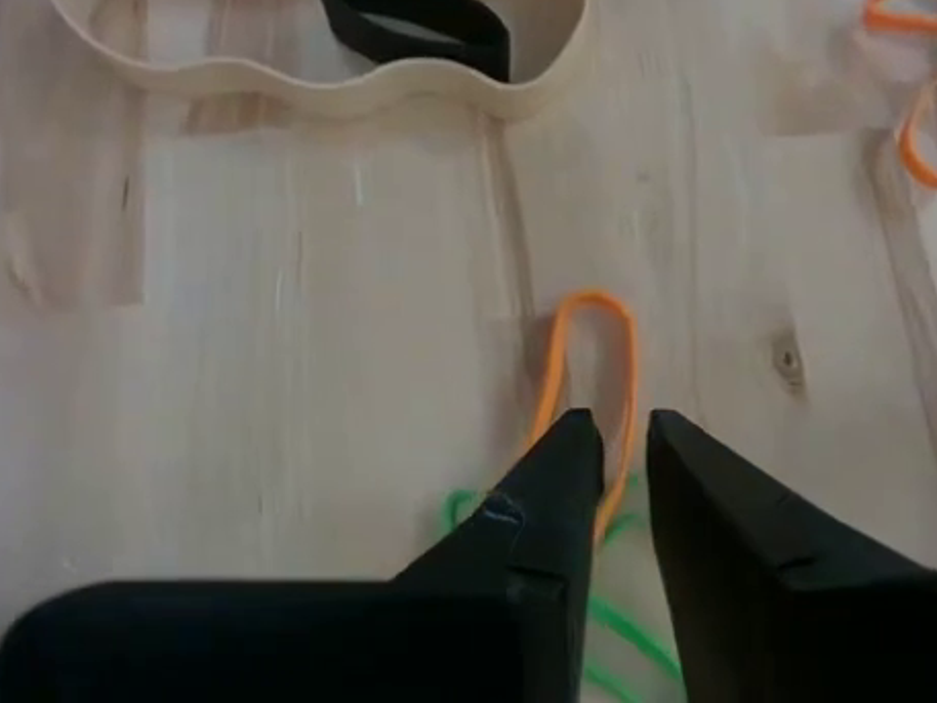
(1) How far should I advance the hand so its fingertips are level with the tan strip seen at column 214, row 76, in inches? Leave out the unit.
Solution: 4.3
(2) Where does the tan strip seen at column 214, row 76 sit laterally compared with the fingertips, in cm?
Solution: 11.3 left
